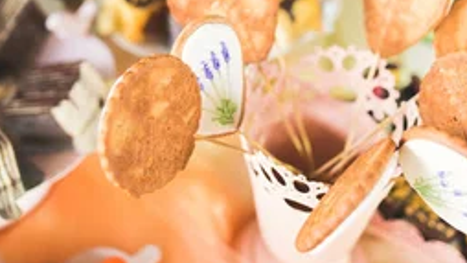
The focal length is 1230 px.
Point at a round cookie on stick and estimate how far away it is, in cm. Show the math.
Pixel: (149, 124)
Edge pixels: (129, 192), (170, 56)
Apparent size = √((170 - 129)² + (192 - 56)²) = 142 px
Physical size ≈ 7.4 cm
Depth = focal length · physical size / apparent size = 1230 · 7.4 / 142 = 64.1 cm
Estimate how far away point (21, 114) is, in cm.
81.1
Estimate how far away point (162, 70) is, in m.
0.636
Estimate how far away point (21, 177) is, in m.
0.797
